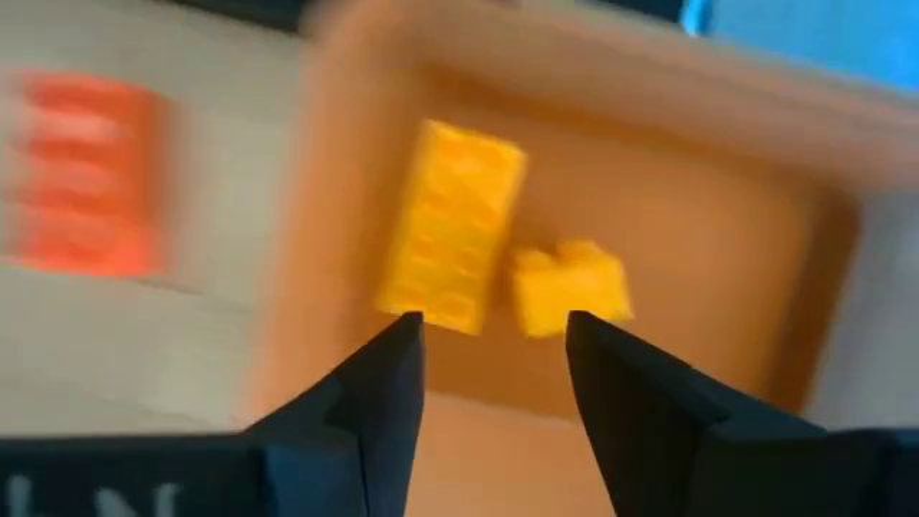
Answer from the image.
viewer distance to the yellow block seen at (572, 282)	166mm.
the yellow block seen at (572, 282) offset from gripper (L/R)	29mm right.
